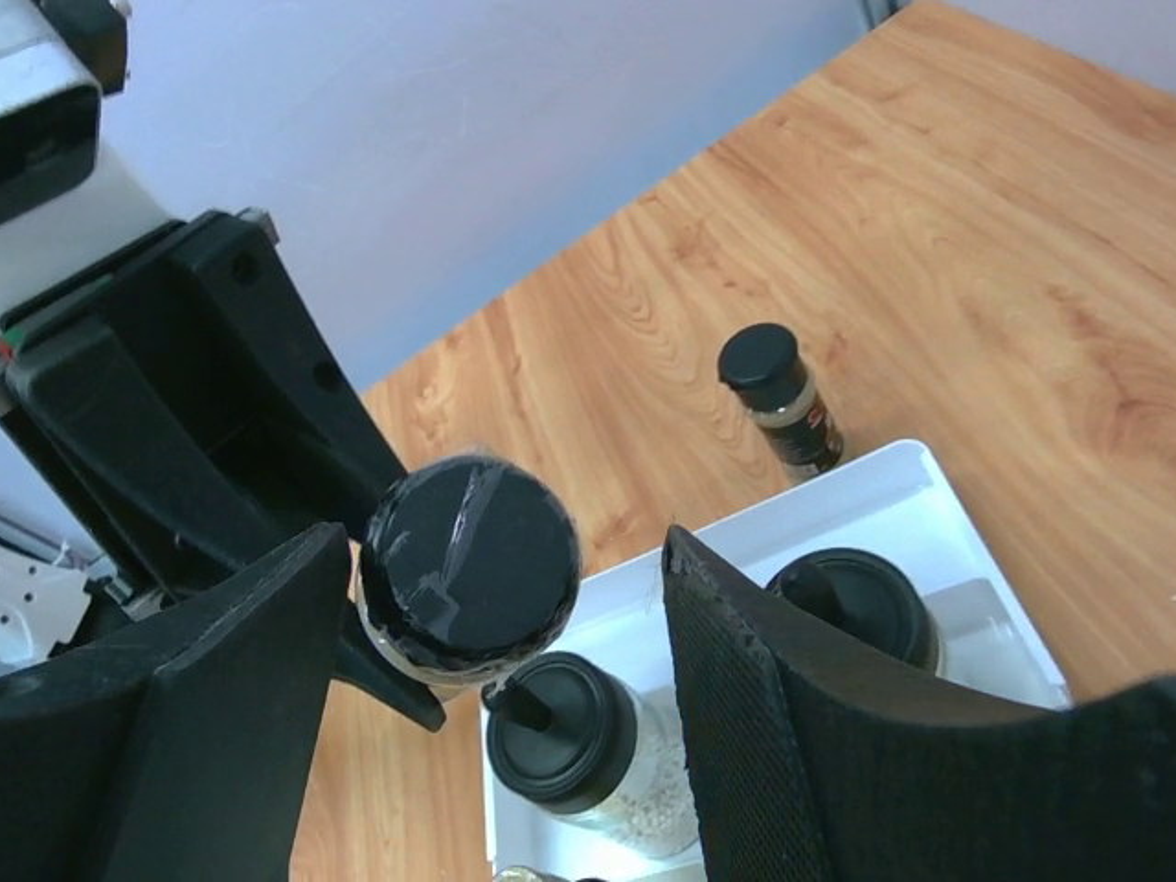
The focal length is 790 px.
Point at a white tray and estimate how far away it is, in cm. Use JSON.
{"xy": [879, 506], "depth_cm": 41.8}
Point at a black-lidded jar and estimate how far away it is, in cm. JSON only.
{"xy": [767, 375], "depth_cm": 38.0}
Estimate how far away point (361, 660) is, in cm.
18.8
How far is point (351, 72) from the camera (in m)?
0.652
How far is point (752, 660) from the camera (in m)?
0.083
